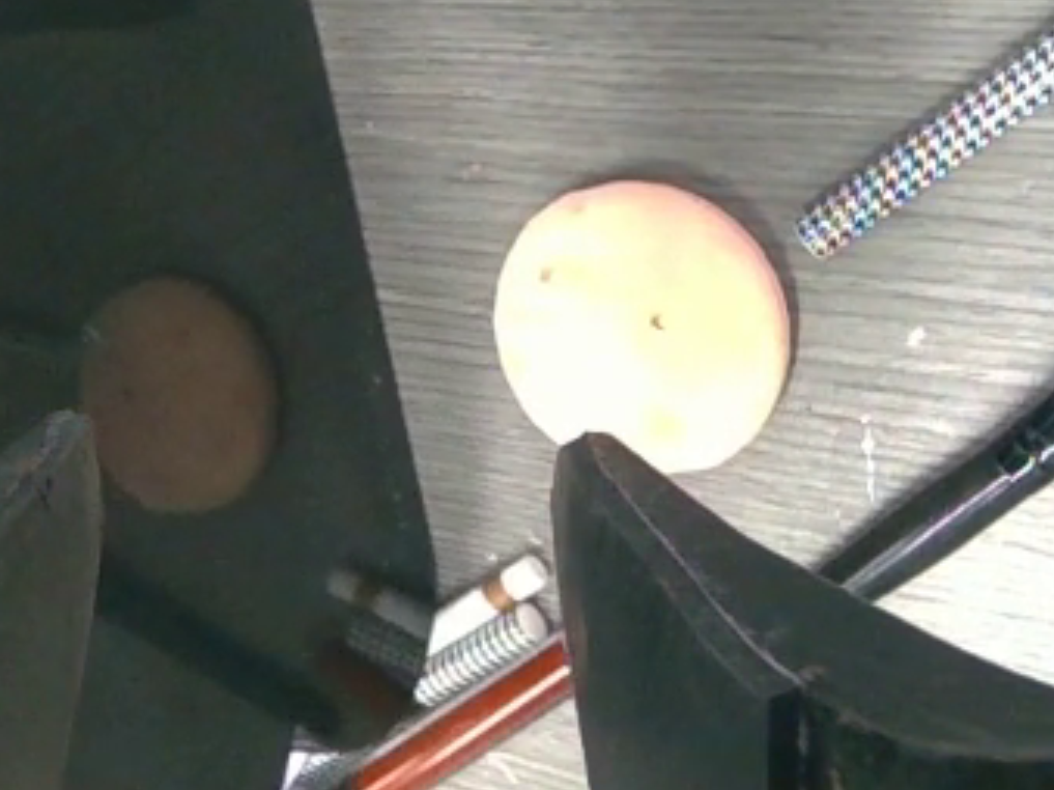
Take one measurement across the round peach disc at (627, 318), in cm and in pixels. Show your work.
Actual size ~ 5.9 cm
Endpoints: (498, 284), (787, 360)
Apparent size = sqrt((787 - 498)**2 + (360 - 284)**2) = 299 px
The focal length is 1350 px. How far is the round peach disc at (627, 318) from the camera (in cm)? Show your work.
Distance from the camera = focal length * actual size / apparent size = 1350 * 5.9 / 299 = 26.6 cm
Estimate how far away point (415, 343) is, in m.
0.301
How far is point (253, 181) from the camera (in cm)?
31.5
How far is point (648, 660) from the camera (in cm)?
10.4
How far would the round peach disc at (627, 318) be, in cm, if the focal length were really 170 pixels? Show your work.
Distance from the camera = focal length * actual size / apparent size = 170 * 5.9 / 299 = 3.4 cm
